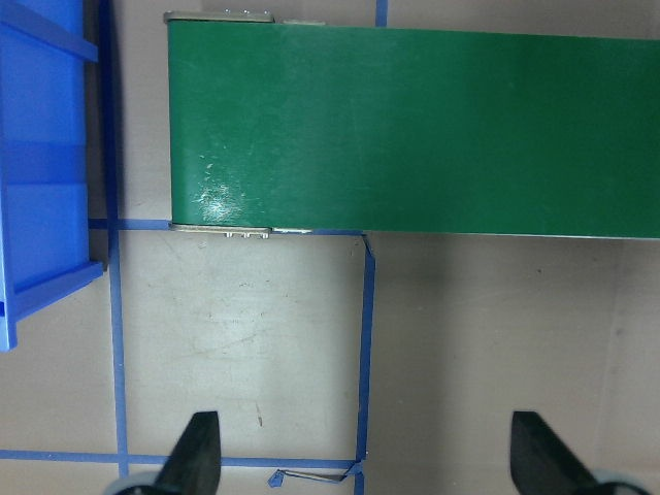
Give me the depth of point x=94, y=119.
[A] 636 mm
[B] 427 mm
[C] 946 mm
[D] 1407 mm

[B] 427 mm

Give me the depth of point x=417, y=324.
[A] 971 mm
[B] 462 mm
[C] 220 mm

[B] 462 mm

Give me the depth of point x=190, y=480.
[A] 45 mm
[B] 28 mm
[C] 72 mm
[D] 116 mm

[D] 116 mm

